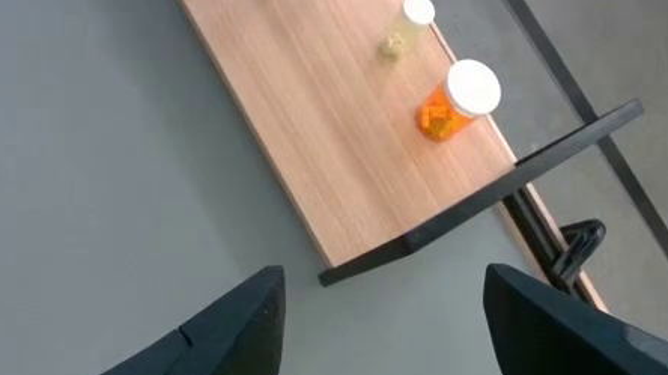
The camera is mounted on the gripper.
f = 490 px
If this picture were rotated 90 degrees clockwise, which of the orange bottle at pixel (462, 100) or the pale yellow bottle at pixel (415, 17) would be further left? the orange bottle
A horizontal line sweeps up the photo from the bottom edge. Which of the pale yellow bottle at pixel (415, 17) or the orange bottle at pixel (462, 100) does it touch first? the orange bottle
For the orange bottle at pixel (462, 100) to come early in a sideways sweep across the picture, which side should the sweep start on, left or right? right
